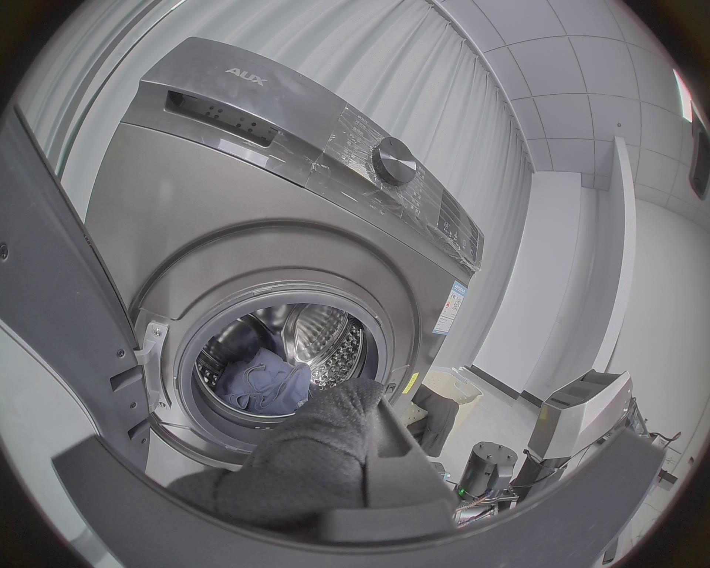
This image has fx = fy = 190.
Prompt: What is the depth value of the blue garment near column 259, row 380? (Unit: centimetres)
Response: It's roughly 37.8 centimetres from the lens.

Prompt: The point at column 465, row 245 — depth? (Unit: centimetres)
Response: About 32.1 centimetres.

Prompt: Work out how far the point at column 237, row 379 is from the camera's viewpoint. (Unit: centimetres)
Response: Looks like 36.4 centimetres.

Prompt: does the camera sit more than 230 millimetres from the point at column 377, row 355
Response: yes

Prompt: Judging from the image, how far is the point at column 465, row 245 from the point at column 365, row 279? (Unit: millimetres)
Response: Approximately 209 millimetres.

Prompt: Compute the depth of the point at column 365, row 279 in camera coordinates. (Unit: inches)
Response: It's roughly 10.1 inches from the lens.

